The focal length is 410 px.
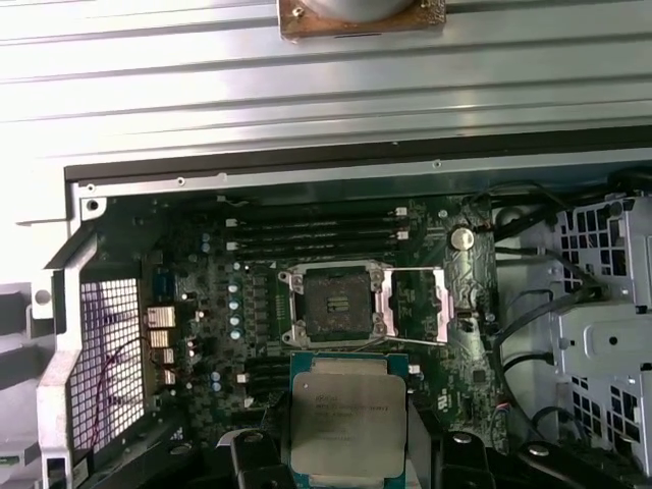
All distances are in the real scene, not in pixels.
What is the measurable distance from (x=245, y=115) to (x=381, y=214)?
16.5cm

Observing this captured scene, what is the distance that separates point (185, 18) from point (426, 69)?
24.2 cm

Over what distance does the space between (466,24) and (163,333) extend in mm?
398

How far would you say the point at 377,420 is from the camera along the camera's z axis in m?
0.150

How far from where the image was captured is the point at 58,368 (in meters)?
0.221

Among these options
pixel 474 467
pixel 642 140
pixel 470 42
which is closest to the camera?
pixel 474 467

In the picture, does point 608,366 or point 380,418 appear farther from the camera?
point 608,366

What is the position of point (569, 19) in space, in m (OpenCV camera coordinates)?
(0.235, -0.218, 0.381)

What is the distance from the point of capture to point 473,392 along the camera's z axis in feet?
1.171

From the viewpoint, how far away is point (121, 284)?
1.008 ft

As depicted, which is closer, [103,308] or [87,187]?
[87,187]

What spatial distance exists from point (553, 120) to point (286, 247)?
278 millimetres

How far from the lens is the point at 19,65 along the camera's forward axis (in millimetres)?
401

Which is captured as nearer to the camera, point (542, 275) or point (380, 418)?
point (380, 418)

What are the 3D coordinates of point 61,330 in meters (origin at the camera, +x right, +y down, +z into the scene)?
(-0.152, 0.048, 0.232)

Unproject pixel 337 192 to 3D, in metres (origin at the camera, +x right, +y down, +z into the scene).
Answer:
(0.011, -0.044, 0.316)

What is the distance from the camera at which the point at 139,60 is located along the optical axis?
0.397 m

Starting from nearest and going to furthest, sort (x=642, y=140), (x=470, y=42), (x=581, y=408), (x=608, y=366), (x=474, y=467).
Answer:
1. (x=474, y=467)
2. (x=642, y=140)
3. (x=608, y=366)
4. (x=581, y=408)
5. (x=470, y=42)

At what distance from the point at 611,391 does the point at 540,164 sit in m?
0.210

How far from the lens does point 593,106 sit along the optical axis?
377mm

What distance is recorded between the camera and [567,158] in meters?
0.212

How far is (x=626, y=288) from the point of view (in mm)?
284

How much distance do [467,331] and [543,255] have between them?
0.339 ft
